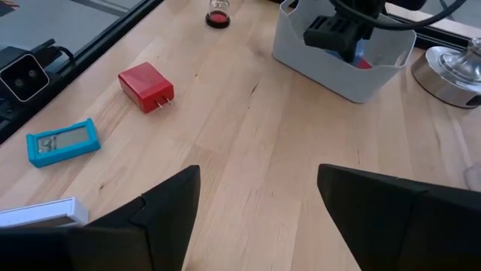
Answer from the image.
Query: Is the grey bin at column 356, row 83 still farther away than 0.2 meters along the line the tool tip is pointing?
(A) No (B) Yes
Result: B
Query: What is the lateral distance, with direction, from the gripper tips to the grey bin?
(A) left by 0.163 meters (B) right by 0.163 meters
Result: B
